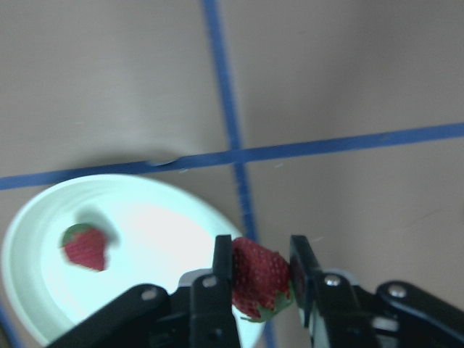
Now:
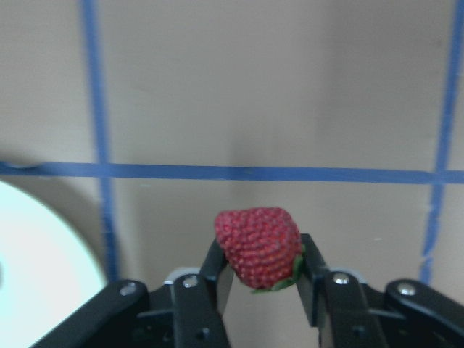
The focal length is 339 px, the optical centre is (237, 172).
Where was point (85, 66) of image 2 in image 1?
[209, 57]
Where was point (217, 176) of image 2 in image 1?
[350, 147]
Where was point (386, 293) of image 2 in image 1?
on the gripper
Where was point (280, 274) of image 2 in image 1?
moved
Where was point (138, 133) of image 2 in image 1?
[267, 115]
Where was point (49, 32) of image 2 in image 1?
[172, 29]
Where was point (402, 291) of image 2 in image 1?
on the gripper
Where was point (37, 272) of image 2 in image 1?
[189, 256]
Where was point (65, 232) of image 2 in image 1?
[216, 219]
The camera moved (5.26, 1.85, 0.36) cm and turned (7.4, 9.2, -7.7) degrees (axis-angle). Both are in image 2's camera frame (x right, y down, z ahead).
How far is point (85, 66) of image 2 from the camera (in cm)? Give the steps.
Same point in image 1: (209, 57)
Lens distortion: small
Without the rotation = (209, 57) rotated by (-7.4, -9.2, 7.7) degrees = (168, 96)
Disparity in x = 168 - 85 = 83 px
Pixels from centre = 168 - 237 = -69 px
Depth = (focal length * move right - pixels from centre * move ahead) / disparity = (339 * 5.26 - (-69) * 0.36) / 83 = (1783.14 - (-24.84)) / 83 = 1807.98 / 83 = 21.8 cm
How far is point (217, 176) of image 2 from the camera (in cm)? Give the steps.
Same point in image 1: (350, 147)
Lens distortion: small
Without the rotation = (350, 147) rotated by (-7.4, -9.2, 7.7) degrees = (292, 202)
Disparity in x = 292 - 217 = 75 px
Pixels from centre = 292 - 237 = 55 px
Depth = (focal length * move right - pixels from centre * move ahead) / disparity = (339 * 5.26 - 55 * 0.36) / 75 = (1783.14 - 19.8) / 75 = 1763.34 / 75 = 23.5 cm
